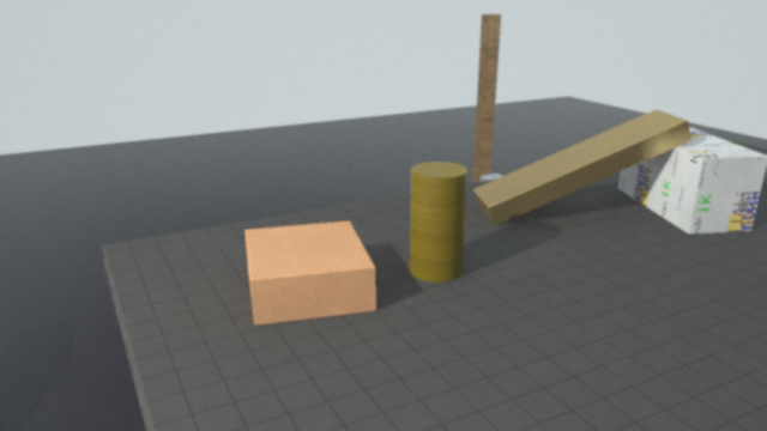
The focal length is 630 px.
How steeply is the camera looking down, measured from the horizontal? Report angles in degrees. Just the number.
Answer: 21
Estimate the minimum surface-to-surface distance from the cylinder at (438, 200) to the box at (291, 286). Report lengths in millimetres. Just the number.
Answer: 42
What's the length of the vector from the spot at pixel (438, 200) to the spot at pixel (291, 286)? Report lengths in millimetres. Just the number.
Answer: 127
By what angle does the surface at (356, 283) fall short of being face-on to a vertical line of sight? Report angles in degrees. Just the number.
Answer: 90
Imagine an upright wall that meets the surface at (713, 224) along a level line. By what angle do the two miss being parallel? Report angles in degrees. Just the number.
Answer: 0
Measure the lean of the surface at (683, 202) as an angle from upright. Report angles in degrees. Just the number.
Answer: 0
